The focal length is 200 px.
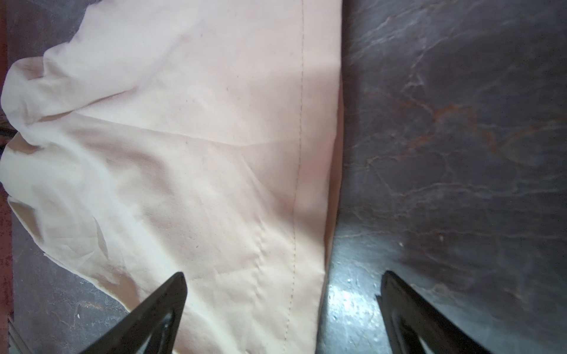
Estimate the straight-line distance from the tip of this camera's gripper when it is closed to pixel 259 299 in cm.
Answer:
5.4

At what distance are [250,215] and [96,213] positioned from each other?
0.659ft

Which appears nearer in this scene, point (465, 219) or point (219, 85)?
point (465, 219)

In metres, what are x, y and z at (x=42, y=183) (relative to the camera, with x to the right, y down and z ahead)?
(-0.295, 0.013, 0.248)

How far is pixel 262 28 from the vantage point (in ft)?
0.41

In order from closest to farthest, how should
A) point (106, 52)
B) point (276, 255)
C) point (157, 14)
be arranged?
1. point (276, 255)
2. point (157, 14)
3. point (106, 52)

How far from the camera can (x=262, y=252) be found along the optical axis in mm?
135

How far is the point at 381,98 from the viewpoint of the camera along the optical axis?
0.11 meters

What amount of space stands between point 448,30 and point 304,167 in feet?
0.31

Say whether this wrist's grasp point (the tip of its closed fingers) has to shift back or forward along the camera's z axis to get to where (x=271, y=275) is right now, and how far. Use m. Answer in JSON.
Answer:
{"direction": "forward", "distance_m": 0.039}

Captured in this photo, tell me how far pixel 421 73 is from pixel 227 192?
13.1cm

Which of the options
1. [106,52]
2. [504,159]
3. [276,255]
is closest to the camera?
[504,159]

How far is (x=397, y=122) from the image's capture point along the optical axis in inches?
4.22

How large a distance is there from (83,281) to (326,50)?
1.360ft

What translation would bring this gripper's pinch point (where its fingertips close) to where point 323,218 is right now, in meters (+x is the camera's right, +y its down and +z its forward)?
(0.028, -0.024, 0.028)

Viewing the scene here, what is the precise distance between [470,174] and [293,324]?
0.422ft

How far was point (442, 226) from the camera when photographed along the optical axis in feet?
0.33

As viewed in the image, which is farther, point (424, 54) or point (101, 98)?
point (101, 98)

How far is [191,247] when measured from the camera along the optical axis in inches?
6.18

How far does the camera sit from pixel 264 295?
13.5cm

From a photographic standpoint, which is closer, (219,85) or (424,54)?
(424,54)

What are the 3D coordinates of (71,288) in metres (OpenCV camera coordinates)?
(-0.320, 0.169, 0.307)

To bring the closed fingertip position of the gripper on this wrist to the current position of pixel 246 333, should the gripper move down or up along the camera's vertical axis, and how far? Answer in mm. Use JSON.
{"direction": "down", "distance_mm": 59}

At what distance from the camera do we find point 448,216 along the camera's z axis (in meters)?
0.10

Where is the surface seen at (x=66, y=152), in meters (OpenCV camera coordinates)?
(-0.232, -0.020, 0.217)

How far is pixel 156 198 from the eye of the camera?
170mm

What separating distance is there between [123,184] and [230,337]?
15.6 cm
